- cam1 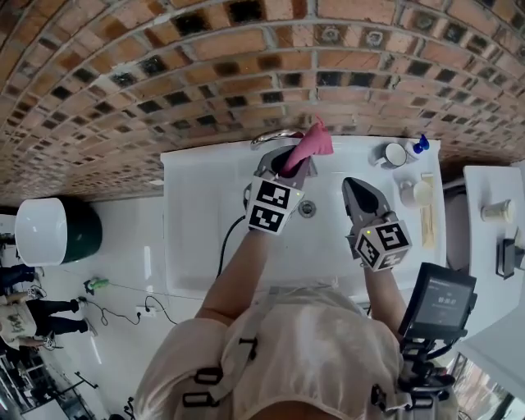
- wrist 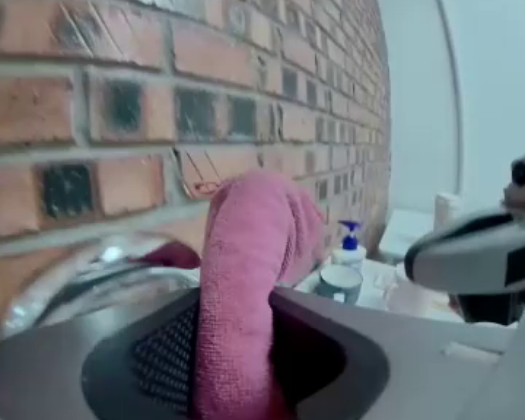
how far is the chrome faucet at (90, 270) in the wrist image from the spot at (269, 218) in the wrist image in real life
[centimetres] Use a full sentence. The distance separating the spot at (269, 218) in the wrist image and the chrome faucet at (90, 270) in the wrist image is roughly 8.2 cm.
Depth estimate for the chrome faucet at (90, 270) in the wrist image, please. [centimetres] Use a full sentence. The chrome faucet at (90, 270) in the wrist image has a depth from the camera of 7.3 cm.
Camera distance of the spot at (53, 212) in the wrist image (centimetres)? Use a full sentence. Seen from the camera, the spot at (53, 212) in the wrist image lies at a depth of 11.4 cm.
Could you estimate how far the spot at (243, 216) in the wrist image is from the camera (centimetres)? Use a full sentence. The distance from the camera to the spot at (243, 216) in the wrist image is 10.2 cm.
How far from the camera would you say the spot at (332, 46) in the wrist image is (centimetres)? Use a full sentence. The spot at (332, 46) in the wrist image lies at roughly 41.8 cm from the camera.
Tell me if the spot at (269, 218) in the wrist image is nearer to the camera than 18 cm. Yes.
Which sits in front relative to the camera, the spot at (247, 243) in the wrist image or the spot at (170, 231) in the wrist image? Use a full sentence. In the comparison between the spot at (247, 243) in the wrist image and the spot at (170, 231) in the wrist image, the closer to the camera is the spot at (247, 243) in the wrist image.
